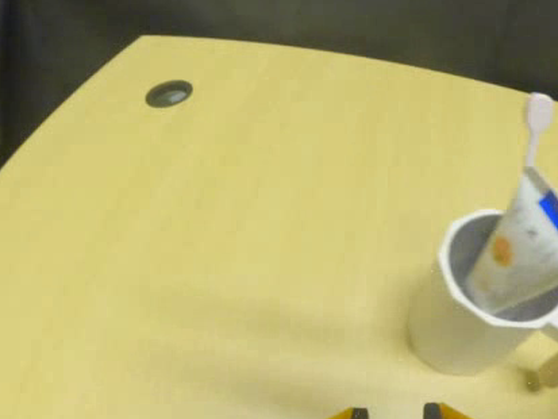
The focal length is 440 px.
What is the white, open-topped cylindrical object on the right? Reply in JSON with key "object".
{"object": "cup"}
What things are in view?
A pale wooden desktop with a dark round fitting, and a white cup holding a tube and a toothbrush are in view.
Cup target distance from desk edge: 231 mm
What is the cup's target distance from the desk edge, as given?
231 mm
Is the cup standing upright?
Yes, the cup is standing upright.
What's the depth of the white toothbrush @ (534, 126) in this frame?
8.2 inches
